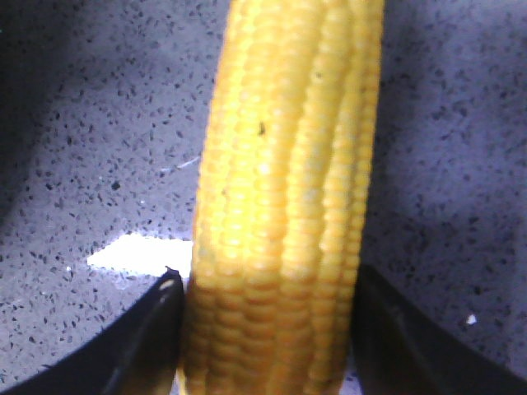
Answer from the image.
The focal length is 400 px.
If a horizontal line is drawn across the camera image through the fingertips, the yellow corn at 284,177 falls above it.
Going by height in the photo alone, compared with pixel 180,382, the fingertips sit higher.
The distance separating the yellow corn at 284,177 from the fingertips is 4.2 cm.
